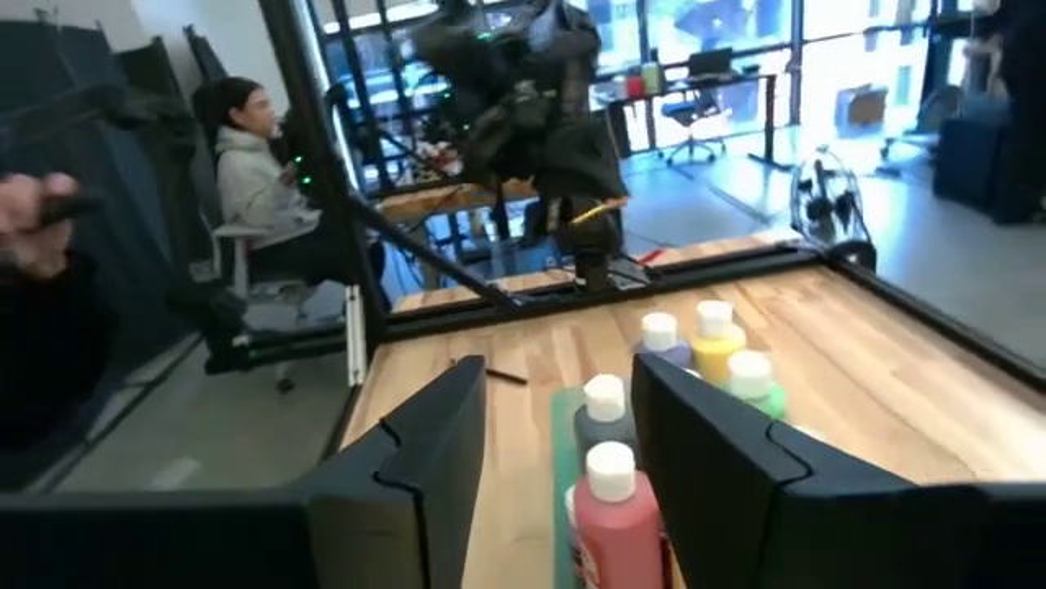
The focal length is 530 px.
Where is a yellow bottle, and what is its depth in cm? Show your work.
Position in the image: (716, 342)
Edges: (692, 340), (743, 348)
Span in the image = sqrt((743 - 692)^2 + (348 - 340)^2) = 52 px
Real span ≈ 4.1 cm
Distance = focal length * real span / span in the image = 530 * 4.1 / 52 = 41.8 cm
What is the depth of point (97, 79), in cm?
274.7
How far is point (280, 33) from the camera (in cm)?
65.5
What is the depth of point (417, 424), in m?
0.073
